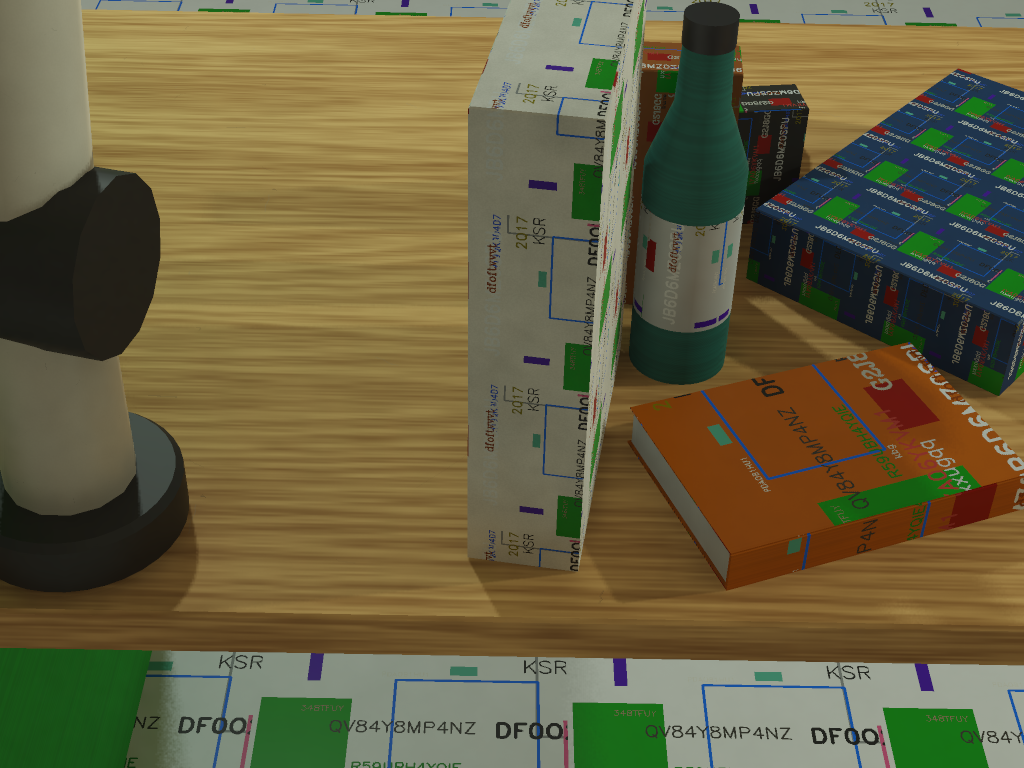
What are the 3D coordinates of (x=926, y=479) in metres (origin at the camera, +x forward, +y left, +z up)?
(0.876, -0.227, -0.052)

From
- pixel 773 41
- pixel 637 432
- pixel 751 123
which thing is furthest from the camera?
pixel 773 41

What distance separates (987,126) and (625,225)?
360mm

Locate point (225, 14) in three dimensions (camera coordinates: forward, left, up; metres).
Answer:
(1.367, 0.245, 0.316)

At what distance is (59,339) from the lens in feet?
2.422

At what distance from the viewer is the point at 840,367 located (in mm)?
953

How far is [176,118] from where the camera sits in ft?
4.021

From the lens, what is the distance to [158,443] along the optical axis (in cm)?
87.5

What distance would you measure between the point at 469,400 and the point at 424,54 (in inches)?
23.50

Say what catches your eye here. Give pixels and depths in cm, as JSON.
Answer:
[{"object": "box", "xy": [915, 231], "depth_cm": 101.8}, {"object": "book", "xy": [824, 463], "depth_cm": 88.5}]

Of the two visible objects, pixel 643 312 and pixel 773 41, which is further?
pixel 773 41

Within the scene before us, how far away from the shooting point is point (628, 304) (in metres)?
1.045

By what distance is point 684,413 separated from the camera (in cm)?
91.7

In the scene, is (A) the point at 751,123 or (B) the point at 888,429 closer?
(B) the point at 888,429

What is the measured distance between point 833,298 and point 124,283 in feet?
1.544

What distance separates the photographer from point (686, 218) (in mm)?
906

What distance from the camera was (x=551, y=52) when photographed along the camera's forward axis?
73.1cm

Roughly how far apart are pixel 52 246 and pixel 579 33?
26.0 centimetres
